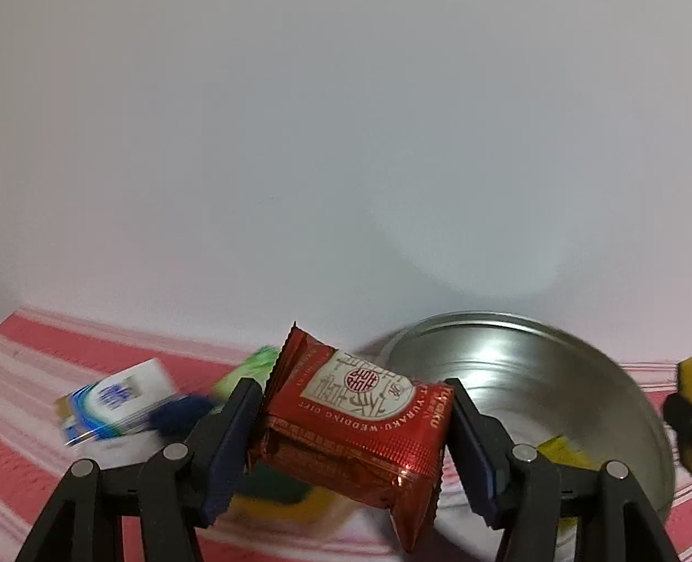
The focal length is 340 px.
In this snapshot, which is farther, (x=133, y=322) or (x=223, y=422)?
(x=133, y=322)

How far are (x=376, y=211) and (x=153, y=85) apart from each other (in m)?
0.226

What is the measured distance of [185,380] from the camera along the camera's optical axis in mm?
284

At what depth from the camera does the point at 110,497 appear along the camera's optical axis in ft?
0.193

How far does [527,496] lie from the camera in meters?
0.059

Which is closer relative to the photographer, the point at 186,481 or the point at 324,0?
the point at 186,481

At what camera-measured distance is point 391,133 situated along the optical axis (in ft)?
0.798

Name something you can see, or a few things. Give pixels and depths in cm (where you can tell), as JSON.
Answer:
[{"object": "metal bowl", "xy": [538, 373], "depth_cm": 28.6}, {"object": "desk", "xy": [11, 468]}]

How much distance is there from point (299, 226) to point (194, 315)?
0.157 meters

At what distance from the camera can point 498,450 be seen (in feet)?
0.254

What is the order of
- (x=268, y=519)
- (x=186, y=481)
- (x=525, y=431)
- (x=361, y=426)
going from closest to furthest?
(x=186, y=481), (x=361, y=426), (x=268, y=519), (x=525, y=431)

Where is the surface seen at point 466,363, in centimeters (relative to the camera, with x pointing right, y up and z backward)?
(11.1, -7.6, -29.4)

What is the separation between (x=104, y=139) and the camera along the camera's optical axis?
24.0 cm

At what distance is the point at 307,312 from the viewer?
1.058 feet

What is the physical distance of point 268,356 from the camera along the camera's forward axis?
0.292 metres

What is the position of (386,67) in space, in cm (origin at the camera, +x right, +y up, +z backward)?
(3.0, 15.9, -21.9)

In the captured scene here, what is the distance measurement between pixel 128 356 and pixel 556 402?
16.81 inches

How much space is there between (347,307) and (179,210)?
0.596 ft
